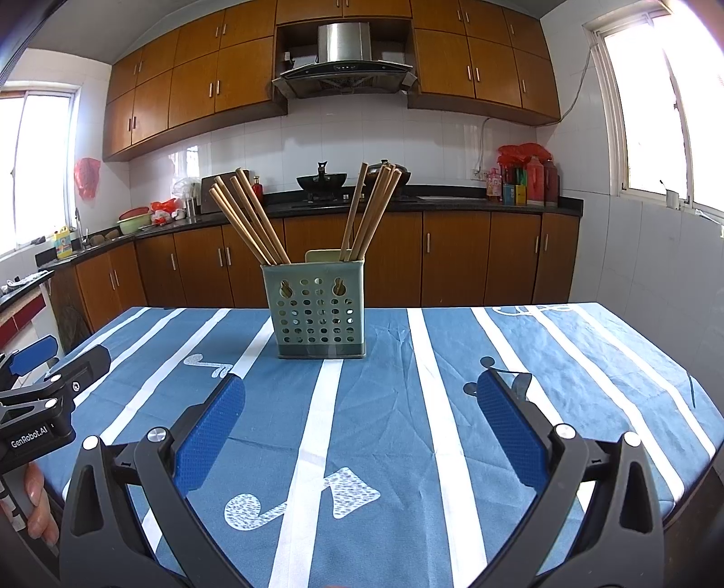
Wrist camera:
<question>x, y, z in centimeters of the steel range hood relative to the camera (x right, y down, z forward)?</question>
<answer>(-9.7, -132.8, 124.9)</answer>
